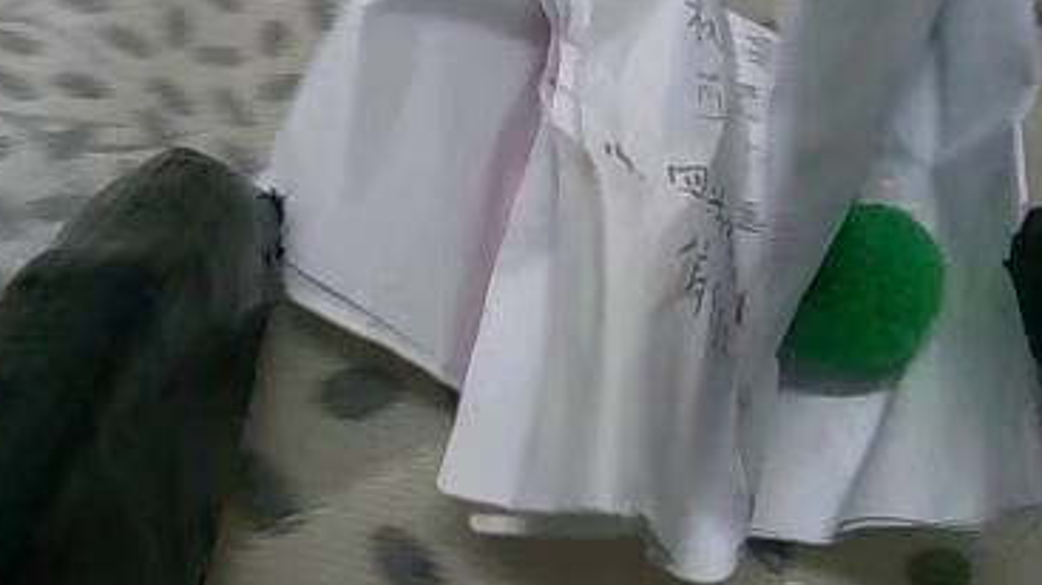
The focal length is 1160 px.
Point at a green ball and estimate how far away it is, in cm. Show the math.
Position in the image: (867, 316)
Opposite edges: (836, 374), (914, 219)
Size in the image = √((914 - 836)² + (374 - 219)²) = 174 px
Actual size ≈ 1.7 cm
Distance from the camera = focal length · actual size / size in the image = 1160 · 1.7 / 174 = 11.3 cm
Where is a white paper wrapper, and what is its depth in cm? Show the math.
Position in the image: (569, 183)
Opposite edges: (276, 182), (1020, 160)
Size in the image = √((1020 - 276)² + (182 - 160)²) = 744 px
Actual size ≈ 7.2 cm
Distance from the camera = focal length · actual size / size in the image = 1160 · 7.2 / 744 = 11.2 cm
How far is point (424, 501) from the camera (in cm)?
10.6
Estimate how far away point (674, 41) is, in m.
0.108
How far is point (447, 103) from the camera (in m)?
0.113
